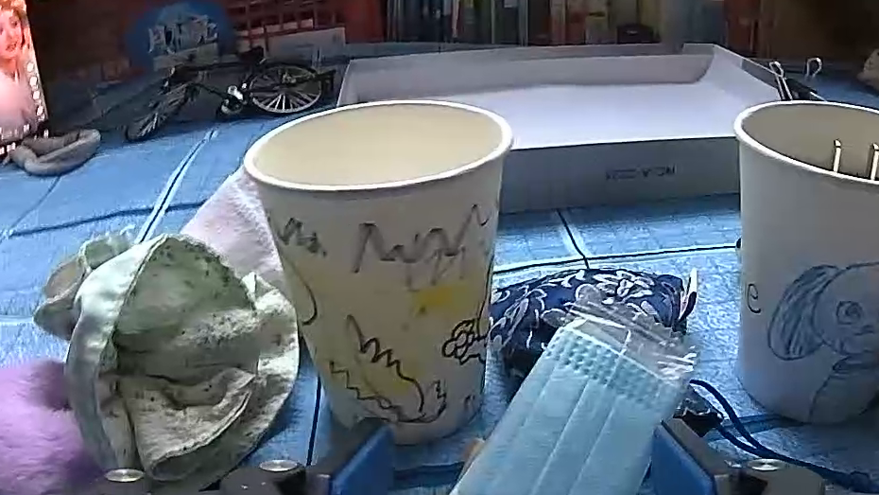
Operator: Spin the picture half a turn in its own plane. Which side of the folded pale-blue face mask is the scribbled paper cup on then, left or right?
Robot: Right
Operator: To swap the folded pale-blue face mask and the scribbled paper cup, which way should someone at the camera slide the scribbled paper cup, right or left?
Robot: Right
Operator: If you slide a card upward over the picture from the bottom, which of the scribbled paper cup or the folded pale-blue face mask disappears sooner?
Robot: The folded pale-blue face mask
